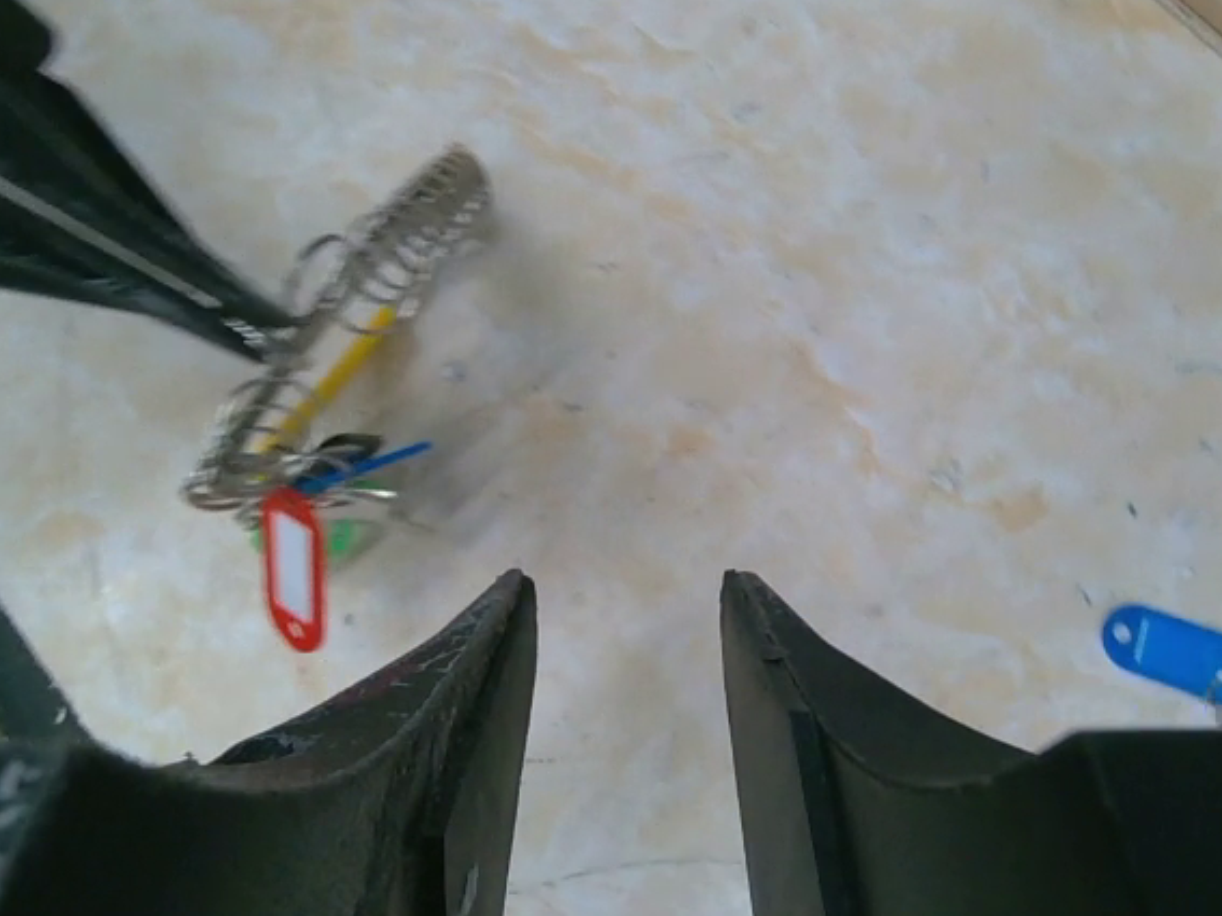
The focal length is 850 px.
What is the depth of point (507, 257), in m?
0.30
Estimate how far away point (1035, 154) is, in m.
0.31
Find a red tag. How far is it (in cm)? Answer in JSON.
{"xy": [294, 537], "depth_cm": 22.2}
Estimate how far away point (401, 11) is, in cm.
32.8
